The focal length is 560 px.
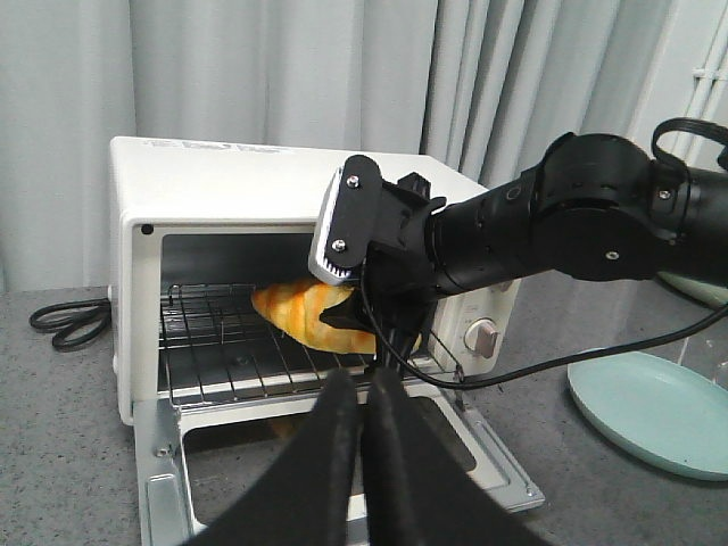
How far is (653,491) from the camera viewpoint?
0.490m

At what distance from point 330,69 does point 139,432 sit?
464mm

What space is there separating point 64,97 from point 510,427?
55.8cm

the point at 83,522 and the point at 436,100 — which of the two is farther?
the point at 436,100

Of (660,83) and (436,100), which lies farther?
(660,83)

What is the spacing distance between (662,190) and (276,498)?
0.255m

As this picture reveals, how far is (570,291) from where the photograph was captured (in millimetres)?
848

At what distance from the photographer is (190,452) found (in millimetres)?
454

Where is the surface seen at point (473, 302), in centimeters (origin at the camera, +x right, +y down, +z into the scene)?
(10.3, 5.1, 52.9)

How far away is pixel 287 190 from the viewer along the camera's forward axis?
467 millimetres

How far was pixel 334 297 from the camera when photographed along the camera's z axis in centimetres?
47.6

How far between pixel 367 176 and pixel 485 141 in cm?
57.3

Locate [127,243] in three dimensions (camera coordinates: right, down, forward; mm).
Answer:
(-159, -3, 375)

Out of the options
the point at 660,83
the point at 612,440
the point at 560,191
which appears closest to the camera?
the point at 560,191

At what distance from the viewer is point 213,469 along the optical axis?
442mm

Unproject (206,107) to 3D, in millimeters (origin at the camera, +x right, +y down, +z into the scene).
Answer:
(-183, -162, 647)

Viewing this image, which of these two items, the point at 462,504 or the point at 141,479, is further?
the point at 141,479

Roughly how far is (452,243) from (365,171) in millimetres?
68

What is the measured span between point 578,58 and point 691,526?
2.191ft

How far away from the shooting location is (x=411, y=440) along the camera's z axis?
0.080 metres

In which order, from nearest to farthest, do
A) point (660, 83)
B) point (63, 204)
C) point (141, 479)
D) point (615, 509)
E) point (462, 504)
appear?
point (462, 504) → point (141, 479) → point (615, 509) → point (63, 204) → point (660, 83)

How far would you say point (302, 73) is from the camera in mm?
680

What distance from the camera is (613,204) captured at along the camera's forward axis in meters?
0.260
